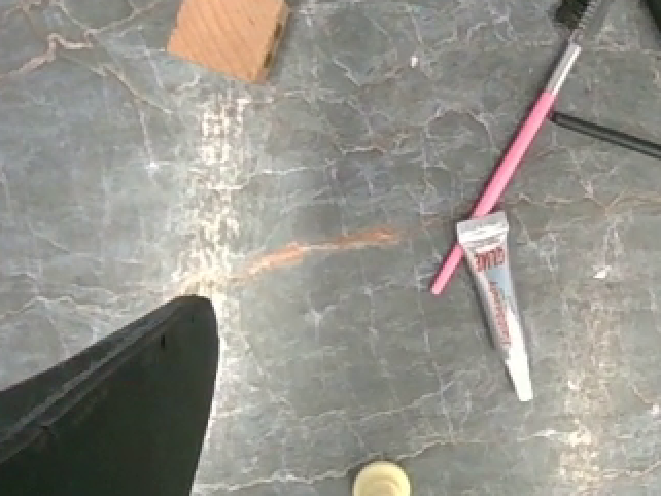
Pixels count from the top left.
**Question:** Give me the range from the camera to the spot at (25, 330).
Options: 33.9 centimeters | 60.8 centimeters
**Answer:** 33.9 centimeters

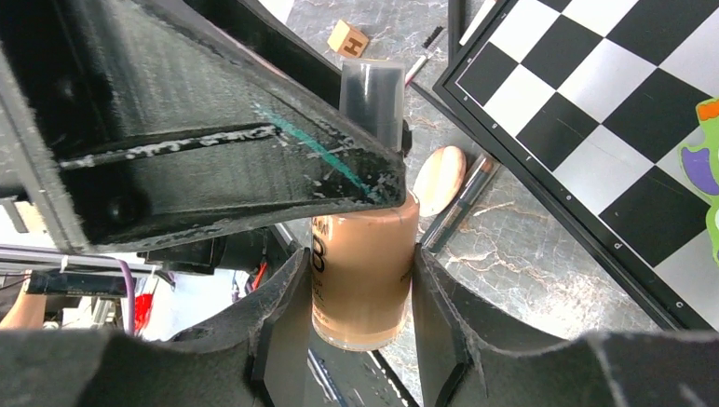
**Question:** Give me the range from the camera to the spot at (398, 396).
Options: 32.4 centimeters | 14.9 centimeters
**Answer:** 32.4 centimeters

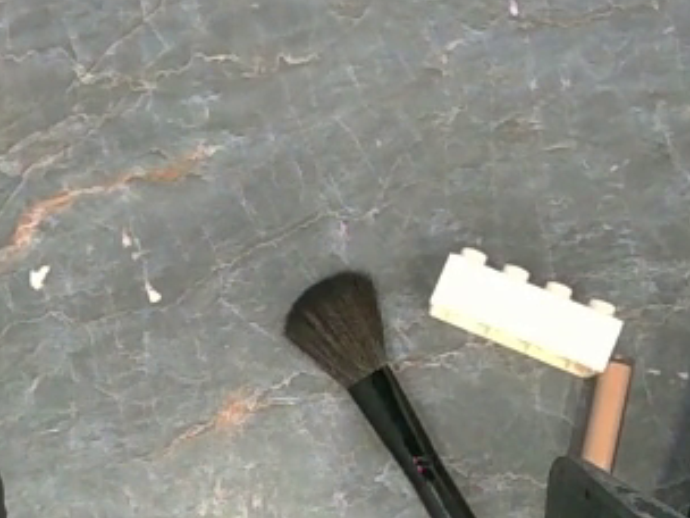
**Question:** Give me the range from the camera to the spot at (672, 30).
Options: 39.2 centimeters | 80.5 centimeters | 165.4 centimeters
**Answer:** 39.2 centimeters

